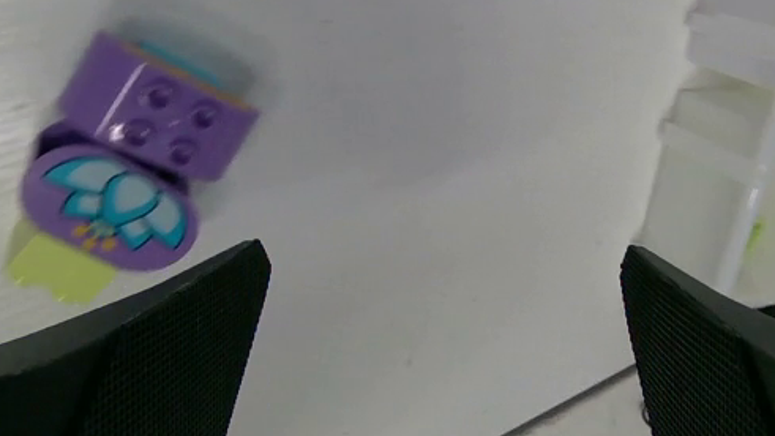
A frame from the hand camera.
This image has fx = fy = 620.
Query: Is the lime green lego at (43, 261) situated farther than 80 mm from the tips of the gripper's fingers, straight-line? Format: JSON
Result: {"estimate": true}
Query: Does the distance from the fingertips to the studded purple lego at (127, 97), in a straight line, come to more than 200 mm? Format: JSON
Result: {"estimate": false}
